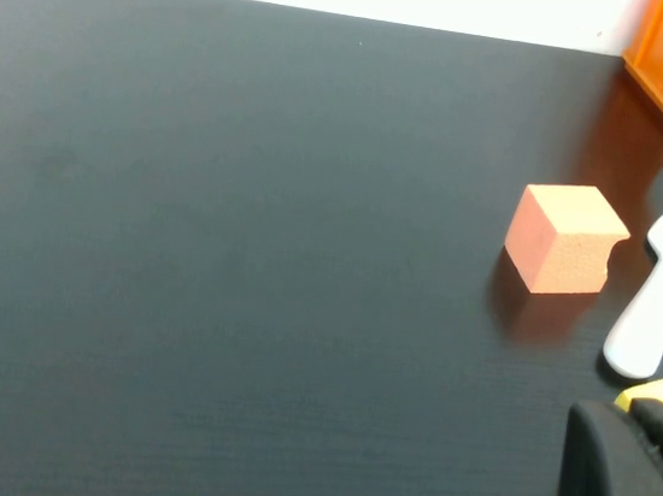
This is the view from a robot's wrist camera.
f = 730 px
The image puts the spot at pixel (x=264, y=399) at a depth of 27 cm.
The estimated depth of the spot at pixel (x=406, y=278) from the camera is 34 cm.
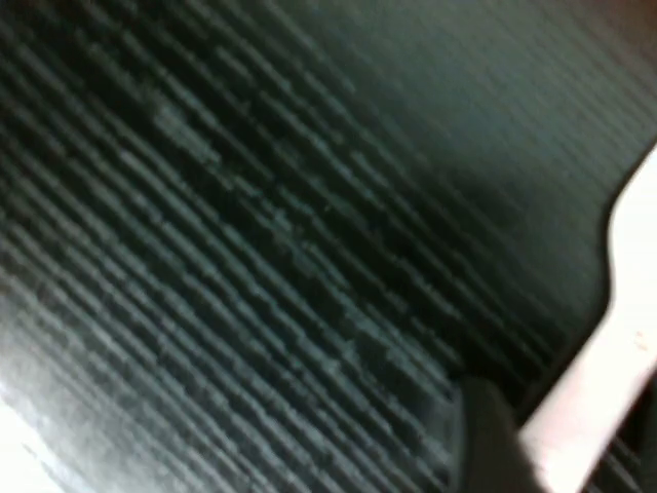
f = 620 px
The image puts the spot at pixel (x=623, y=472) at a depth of 13 cm.
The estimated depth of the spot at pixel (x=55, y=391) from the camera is 12 cm.
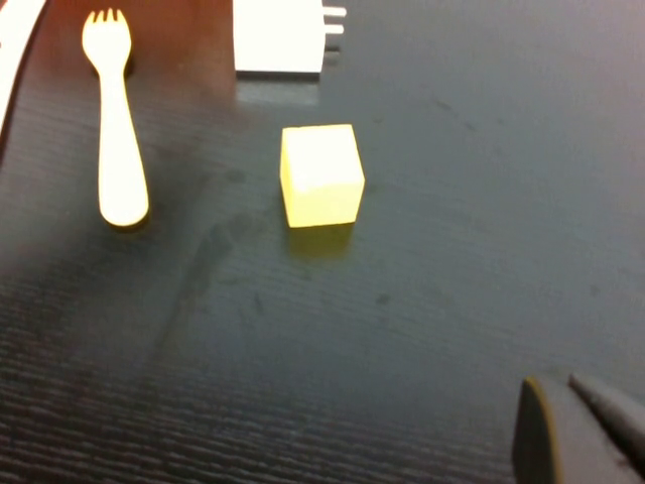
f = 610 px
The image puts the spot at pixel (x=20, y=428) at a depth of 25 cm.
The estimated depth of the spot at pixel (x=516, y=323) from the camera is 31 cm.
